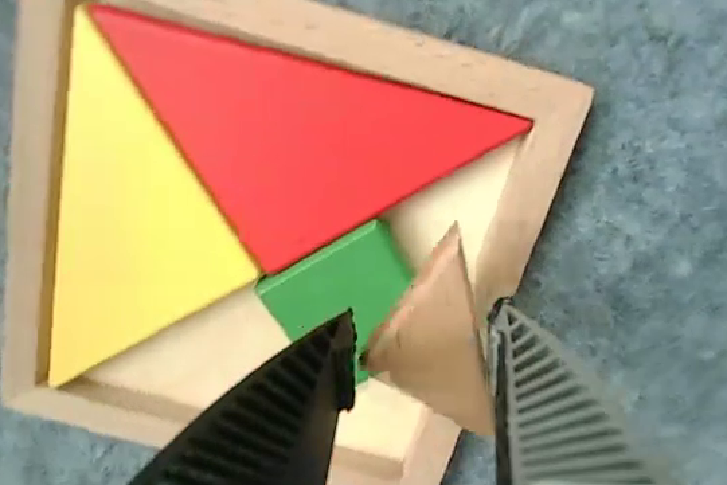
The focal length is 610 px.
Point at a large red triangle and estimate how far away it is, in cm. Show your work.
Pixel: (304, 148)
Edge pixels: (258, 260), (312, 60)
Apparent size = sqrt((312 - 258)^2 + (260 - 60)^2) = 207 px
Physical size: about 4.7 cm
Depth = focal length * physical size / apparent size = 610 * 4.7 / 207 = 13.9 cm
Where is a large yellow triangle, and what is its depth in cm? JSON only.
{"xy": [149, 251], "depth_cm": 14.4}
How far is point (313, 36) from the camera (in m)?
0.12
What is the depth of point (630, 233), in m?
0.14
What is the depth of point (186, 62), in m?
0.13
